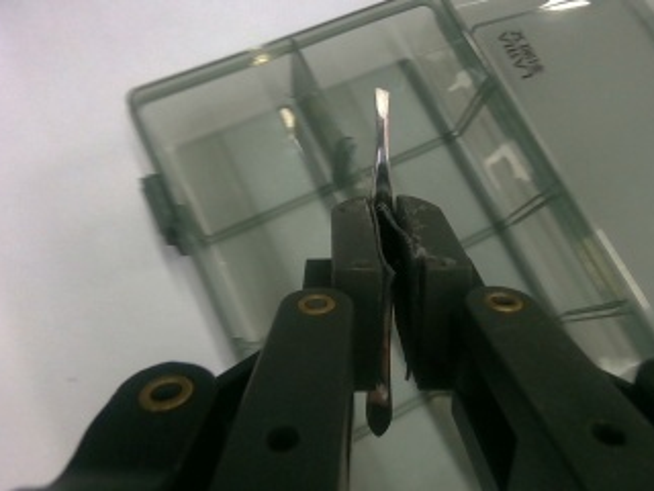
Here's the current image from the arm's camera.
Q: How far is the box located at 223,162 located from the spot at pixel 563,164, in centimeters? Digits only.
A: 15.8
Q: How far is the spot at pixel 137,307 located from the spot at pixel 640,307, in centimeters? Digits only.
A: 19.0
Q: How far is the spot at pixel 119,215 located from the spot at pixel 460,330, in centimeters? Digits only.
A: 16.1
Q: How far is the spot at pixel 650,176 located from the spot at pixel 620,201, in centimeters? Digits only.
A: 2.3
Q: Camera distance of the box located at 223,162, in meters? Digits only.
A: 0.199
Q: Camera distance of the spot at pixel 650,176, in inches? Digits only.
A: 8.1
